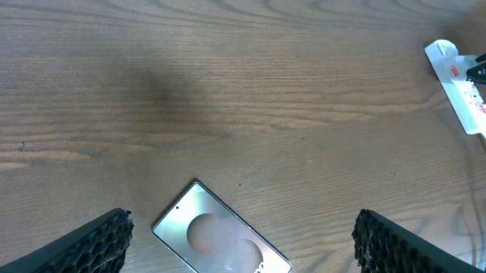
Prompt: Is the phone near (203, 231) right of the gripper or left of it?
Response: left

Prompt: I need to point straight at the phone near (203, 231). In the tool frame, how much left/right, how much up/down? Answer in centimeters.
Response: 4.9 left; 15.8 down

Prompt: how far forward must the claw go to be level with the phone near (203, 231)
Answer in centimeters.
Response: 14.1

